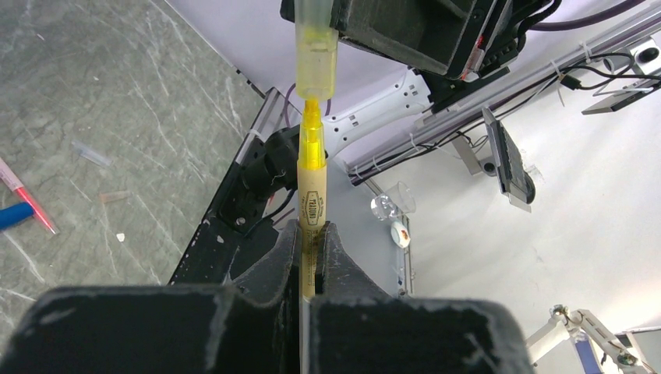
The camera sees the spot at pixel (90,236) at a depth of 352mm.
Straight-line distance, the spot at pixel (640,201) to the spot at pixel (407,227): 840mm.
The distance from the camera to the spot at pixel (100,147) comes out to 401mm.
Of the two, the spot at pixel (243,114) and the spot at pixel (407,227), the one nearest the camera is the spot at pixel (243,114).
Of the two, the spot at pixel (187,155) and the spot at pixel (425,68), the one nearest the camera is the spot at pixel (425,68).
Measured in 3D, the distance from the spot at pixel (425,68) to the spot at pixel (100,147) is 410mm.
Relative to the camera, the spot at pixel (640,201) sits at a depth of 1138mm.
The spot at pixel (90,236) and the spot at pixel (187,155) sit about 181mm from each other.
